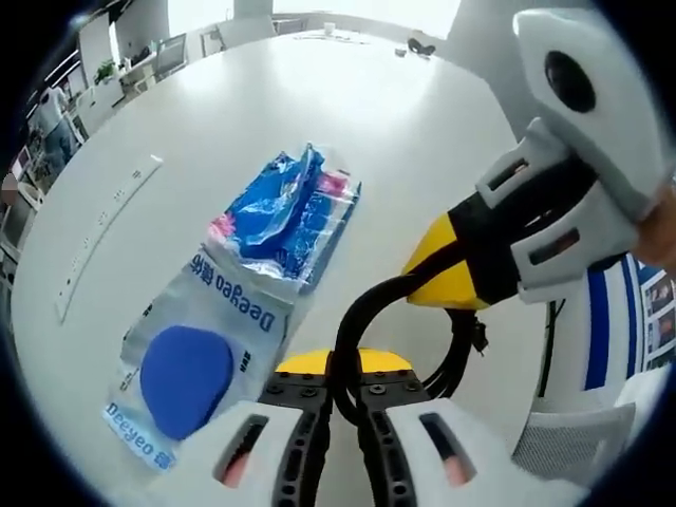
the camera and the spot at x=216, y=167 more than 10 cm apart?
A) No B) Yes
B
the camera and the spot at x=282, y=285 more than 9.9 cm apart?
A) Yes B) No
A
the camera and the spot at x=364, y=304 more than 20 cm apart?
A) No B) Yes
A
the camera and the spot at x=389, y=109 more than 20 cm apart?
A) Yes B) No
A
